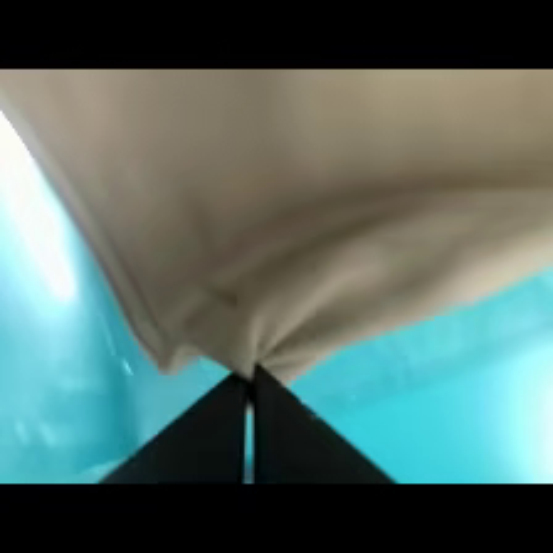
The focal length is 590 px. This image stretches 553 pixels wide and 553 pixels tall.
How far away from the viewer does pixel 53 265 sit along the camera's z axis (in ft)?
0.815

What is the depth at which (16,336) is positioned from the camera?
0.846 feet

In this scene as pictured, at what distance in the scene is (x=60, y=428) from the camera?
0.904 feet

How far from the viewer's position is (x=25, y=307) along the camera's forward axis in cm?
25.4

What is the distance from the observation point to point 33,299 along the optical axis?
0.831ft

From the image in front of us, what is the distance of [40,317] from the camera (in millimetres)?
256
